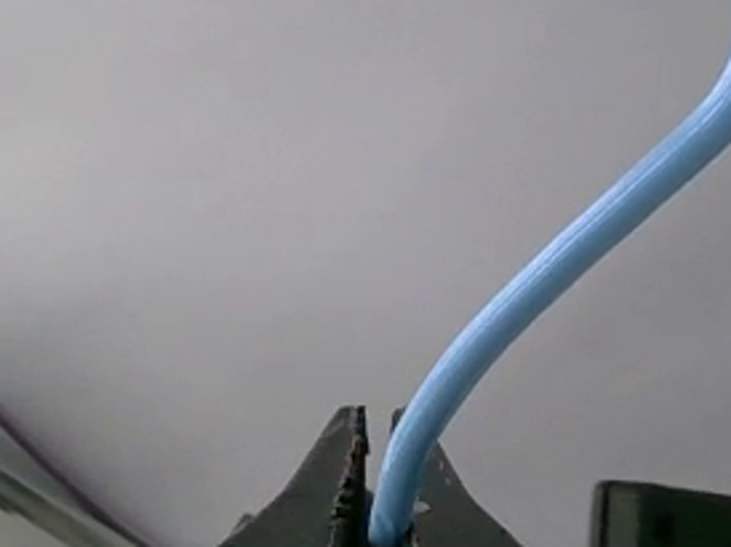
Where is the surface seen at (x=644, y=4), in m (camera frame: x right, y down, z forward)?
(0.189, -0.182, 0.700)

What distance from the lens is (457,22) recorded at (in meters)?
0.714

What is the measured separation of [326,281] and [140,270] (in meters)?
0.141

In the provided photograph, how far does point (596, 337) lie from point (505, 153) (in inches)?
6.41

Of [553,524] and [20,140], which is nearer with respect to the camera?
[20,140]

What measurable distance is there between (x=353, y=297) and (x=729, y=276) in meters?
0.283

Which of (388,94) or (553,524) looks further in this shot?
(553,524)

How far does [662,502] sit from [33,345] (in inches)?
25.91

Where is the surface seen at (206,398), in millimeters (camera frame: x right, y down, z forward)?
(-125, 99, 835)

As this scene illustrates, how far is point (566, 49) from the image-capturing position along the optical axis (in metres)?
0.716

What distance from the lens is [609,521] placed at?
263 mm

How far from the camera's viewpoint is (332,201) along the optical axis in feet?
2.518

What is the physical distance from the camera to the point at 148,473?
0.864 m

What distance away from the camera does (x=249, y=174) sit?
764 millimetres

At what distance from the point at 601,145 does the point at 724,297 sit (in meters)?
0.155

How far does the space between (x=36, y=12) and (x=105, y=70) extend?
60mm

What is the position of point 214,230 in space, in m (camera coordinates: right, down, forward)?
(-0.111, -0.032, 0.782)

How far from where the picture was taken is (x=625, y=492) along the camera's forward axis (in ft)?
0.852

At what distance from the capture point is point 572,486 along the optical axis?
849mm

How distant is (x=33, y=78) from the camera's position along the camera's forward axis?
74.4 centimetres
